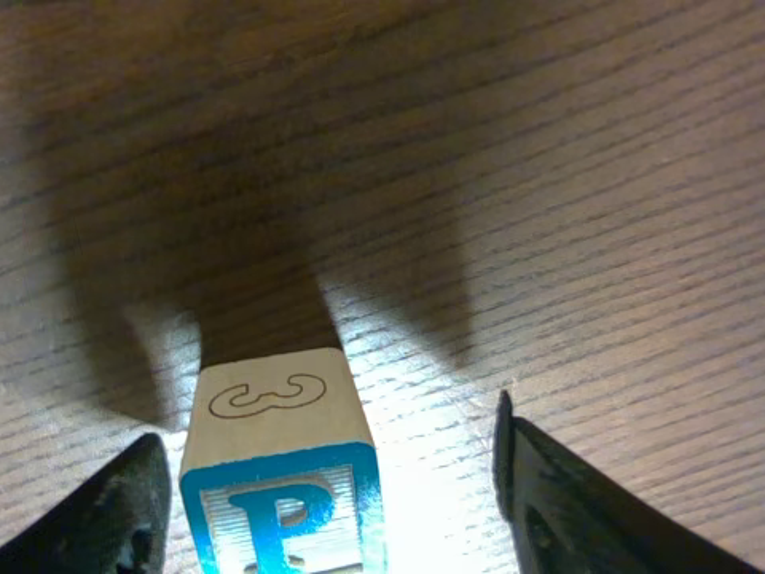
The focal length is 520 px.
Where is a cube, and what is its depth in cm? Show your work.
Location: (281, 488)
Endpoints: (182, 471), (375, 458)
Span in the image = √((375 − 182)² + (471 − 458)²) = 193 px
Actual span ≈ 2.8 cm
Depth = focal length × actual span ÷ span in the image = 520 × 2.8 ÷ 193 = 7.5 cm
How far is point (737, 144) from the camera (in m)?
0.099
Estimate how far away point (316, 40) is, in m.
0.085
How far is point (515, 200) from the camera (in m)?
0.098
